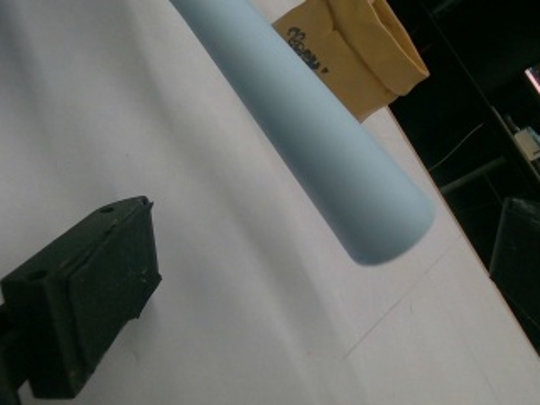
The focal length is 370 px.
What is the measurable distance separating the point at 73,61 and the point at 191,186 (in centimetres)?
6.0

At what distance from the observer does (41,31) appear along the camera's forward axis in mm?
131

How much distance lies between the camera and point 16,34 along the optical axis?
124mm

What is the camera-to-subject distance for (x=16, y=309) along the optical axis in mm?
57

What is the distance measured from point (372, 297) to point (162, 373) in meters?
0.126

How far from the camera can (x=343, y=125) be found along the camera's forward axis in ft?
0.329

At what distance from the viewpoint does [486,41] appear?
135.9 centimetres

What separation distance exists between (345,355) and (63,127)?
13.9 cm

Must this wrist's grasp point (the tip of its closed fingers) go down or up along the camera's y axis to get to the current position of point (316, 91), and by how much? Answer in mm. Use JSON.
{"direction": "up", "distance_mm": 38}

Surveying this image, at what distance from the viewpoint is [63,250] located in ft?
0.217

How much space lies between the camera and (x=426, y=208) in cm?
10.2

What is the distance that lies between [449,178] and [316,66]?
1497mm

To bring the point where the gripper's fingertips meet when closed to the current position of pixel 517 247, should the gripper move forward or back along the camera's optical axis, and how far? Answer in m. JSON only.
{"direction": "back", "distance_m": 0.027}

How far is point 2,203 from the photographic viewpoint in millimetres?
97

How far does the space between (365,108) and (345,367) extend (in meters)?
0.144

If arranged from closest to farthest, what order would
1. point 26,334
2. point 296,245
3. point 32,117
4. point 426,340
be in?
point 26,334
point 32,117
point 296,245
point 426,340

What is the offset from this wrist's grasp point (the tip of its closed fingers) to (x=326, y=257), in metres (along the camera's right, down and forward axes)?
(0.013, 0.021, 0.074)

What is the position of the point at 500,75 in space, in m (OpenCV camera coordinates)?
(0.861, -0.477, 1.309)

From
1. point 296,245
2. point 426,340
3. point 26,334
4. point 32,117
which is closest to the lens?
point 26,334

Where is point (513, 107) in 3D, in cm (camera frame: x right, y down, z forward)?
(92.4, -36.2, 132.4)

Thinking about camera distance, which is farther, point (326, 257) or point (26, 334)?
point (326, 257)

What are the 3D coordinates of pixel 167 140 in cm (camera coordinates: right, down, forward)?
(-4.0, -2.4, 14.8)

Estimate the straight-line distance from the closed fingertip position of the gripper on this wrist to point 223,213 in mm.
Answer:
51

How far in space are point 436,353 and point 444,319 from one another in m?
0.038

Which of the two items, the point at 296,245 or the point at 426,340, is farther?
the point at 426,340

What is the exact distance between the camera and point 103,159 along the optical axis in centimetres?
12.4

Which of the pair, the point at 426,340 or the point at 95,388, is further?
the point at 426,340
